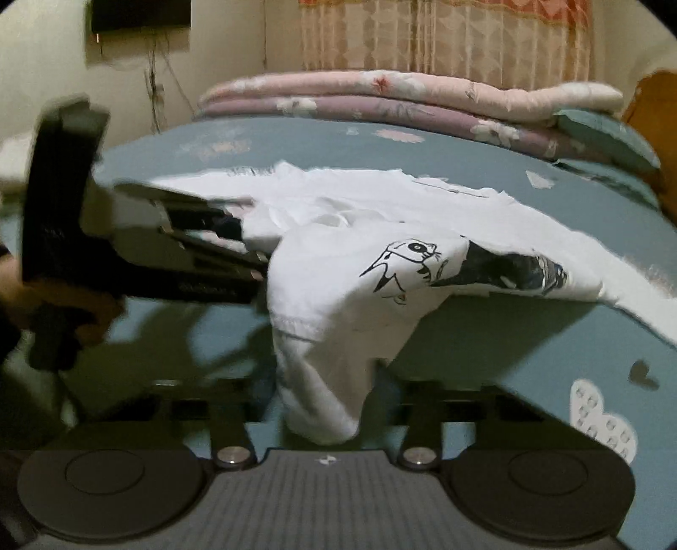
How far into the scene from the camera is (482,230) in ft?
1.128

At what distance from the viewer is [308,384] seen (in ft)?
0.383

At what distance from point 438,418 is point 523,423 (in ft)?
0.073

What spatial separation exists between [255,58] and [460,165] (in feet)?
8.002

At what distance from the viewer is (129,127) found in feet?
4.747

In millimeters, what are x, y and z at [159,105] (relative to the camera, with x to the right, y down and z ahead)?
(-1096, -1200, 1567)

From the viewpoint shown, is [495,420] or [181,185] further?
[181,185]

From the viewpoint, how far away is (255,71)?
214.3cm

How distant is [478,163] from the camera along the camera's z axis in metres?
0.611

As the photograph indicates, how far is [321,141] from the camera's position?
28.22 inches

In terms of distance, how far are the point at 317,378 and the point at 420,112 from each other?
107.2cm

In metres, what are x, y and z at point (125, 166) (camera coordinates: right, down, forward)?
(-0.556, -0.339, 0.681)

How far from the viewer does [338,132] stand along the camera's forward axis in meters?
0.819

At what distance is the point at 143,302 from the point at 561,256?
0.451 metres

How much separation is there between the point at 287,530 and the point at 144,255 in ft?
0.433

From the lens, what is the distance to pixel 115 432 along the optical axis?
5.5 cm

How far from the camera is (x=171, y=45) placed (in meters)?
1.400

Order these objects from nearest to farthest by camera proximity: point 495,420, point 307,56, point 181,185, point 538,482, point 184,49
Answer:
point 538,482
point 495,420
point 181,185
point 184,49
point 307,56

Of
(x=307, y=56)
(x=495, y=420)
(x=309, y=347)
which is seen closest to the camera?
(x=495, y=420)

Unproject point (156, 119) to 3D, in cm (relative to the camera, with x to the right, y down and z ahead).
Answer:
(-111.3, -110.7, 159.6)

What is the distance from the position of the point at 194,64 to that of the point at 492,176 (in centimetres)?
216.2

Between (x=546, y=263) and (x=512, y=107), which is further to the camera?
(x=512, y=107)

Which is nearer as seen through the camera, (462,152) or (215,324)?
(215,324)
